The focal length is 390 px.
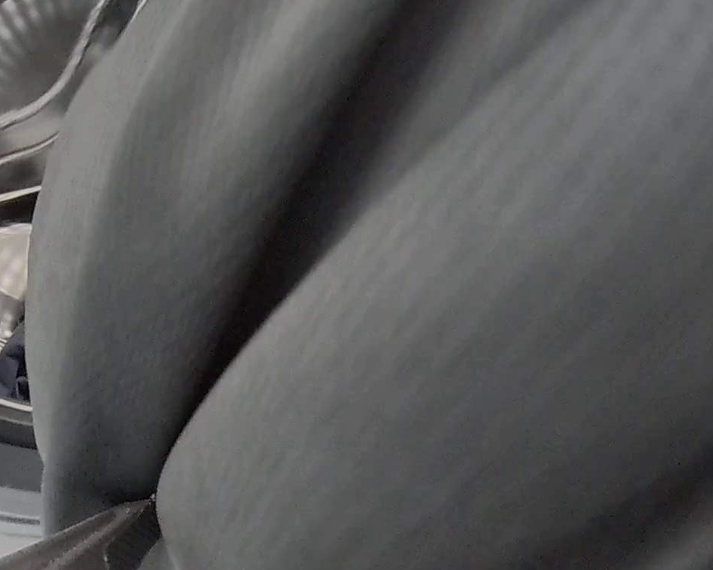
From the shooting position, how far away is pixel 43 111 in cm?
27.9

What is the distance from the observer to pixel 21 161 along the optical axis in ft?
0.93

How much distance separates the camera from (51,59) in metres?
0.27

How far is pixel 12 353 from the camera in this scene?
0.24 metres
